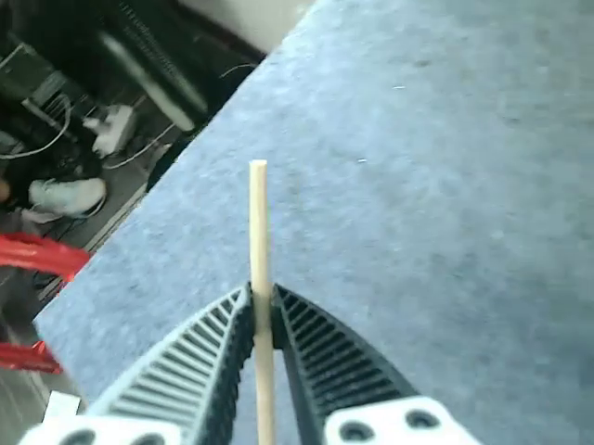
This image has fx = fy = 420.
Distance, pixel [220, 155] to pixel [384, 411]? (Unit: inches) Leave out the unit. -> 10.9
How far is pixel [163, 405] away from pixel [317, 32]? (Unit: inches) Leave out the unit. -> 12.2
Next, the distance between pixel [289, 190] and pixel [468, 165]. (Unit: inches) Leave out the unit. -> 4.8
